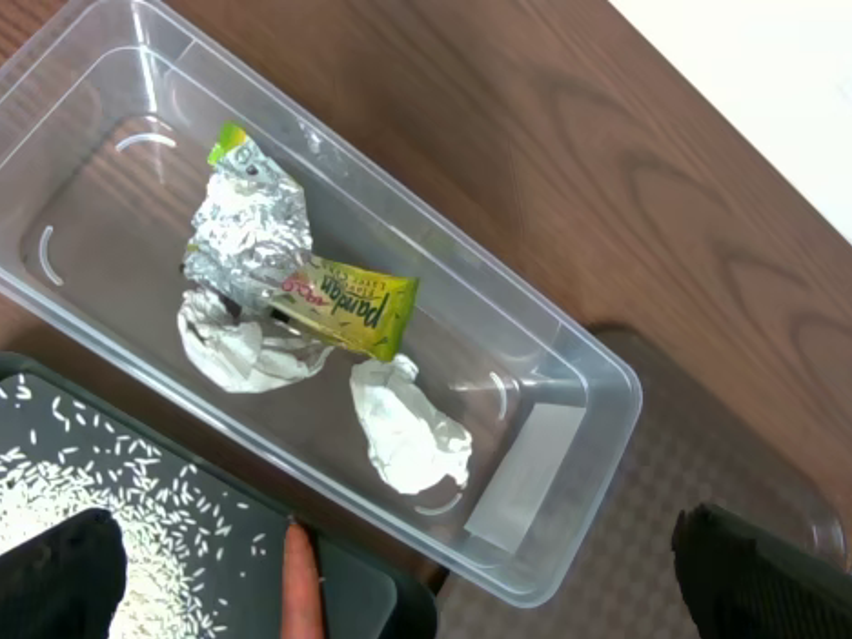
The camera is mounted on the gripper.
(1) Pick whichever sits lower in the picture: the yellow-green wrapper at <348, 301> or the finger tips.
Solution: the finger tips
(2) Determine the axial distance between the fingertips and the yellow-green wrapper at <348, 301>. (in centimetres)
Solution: 22.6 cm
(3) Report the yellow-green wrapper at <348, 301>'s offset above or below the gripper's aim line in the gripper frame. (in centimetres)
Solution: 5.6 cm down
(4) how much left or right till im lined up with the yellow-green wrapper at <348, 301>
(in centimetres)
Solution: 2.5 cm to the left
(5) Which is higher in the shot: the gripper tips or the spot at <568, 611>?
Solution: the gripper tips
